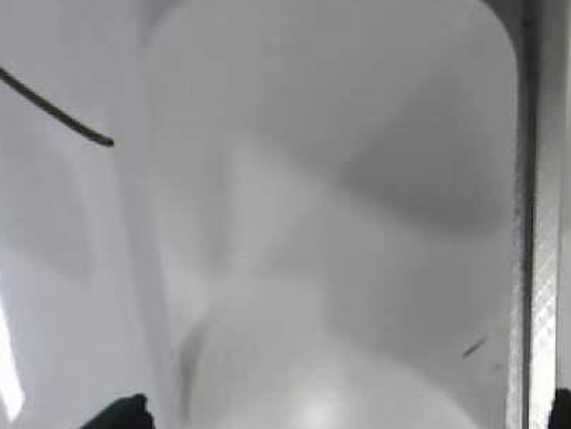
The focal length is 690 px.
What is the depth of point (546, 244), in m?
0.151
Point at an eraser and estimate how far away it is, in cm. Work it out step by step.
Location: (338, 263)
Edges: (171, 314), (509, 300)
Apparent size = sqrt((509 - 171)^2 + (314 - 300)^2) = 338 px
True size ≈ 6.1 cm
Depth = focal length * true size / apparent size = 690 * 6.1 / 338 = 12.5 cm
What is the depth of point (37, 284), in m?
0.159
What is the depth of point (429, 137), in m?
0.114
